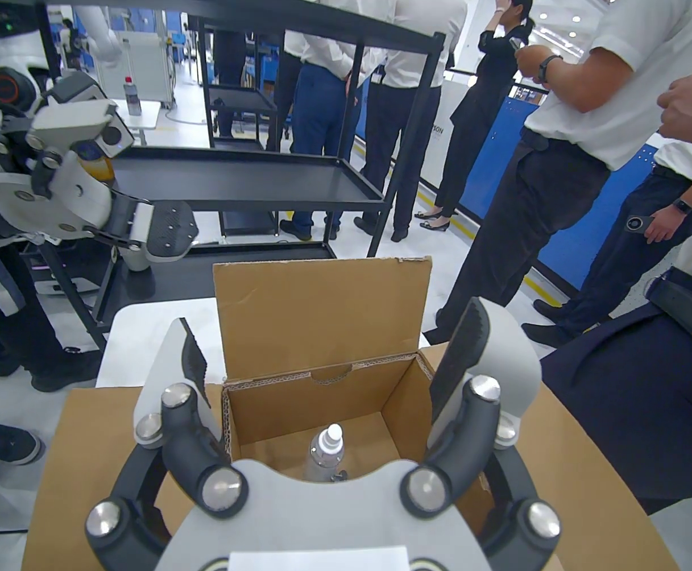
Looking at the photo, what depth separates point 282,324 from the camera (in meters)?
0.252

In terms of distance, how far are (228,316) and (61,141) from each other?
0.527 feet

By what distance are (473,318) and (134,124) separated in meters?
1.621

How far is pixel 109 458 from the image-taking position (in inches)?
6.99

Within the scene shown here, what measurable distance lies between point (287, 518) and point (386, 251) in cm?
187.6

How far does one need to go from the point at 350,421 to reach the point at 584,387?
0.301m

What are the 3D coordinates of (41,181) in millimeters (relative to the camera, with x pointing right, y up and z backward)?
(-197, 67, -156)

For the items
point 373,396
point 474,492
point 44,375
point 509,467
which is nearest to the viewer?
point 509,467

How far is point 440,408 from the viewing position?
82 mm

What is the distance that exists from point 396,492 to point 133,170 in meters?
0.774

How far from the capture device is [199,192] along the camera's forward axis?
55.0 centimetres

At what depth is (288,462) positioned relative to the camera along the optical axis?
0.346m

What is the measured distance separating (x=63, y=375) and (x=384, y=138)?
188.4cm

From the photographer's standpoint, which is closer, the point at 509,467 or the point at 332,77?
the point at 509,467

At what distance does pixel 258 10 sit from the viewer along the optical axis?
392 mm

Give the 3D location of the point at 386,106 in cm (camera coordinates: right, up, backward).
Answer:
(23.4, 102.2, -154.7)

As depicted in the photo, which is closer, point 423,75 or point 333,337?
point 333,337

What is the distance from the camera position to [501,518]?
61mm

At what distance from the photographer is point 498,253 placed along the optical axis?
36.20 inches

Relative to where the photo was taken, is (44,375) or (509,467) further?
(44,375)

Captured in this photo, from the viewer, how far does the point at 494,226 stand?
2.954ft

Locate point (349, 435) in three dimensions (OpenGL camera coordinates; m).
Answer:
(0.004, -0.219, -0.389)

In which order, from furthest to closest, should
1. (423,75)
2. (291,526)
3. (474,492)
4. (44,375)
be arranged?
(44,375)
(423,75)
(474,492)
(291,526)
